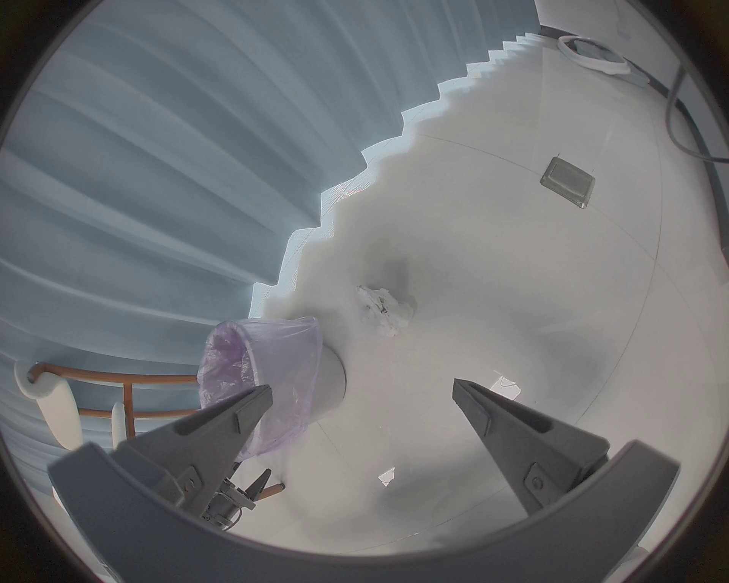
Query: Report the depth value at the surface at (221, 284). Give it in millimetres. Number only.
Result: 529
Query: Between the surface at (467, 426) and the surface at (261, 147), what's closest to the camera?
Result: surface at (467, 426)
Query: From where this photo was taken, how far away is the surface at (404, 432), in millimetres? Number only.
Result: 334
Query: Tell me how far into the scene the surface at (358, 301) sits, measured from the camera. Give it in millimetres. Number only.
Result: 401
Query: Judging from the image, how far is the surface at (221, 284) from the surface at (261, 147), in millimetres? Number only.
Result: 414
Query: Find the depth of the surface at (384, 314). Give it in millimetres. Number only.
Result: 352
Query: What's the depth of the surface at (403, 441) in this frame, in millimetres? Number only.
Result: 329
